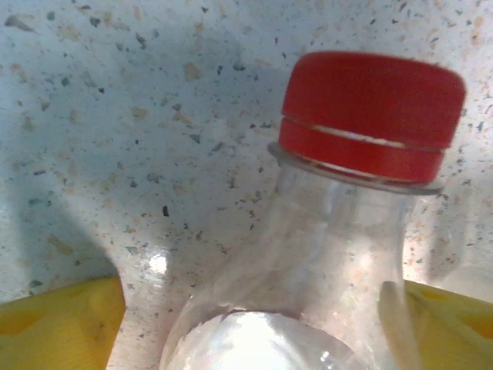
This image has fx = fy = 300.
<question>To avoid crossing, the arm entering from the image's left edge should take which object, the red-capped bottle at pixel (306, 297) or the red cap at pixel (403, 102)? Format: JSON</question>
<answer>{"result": "the red-capped bottle"}</answer>
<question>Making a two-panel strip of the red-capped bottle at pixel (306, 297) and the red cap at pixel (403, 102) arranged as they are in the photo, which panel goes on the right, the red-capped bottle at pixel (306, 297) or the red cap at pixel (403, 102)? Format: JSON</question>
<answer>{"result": "the red cap"}</answer>
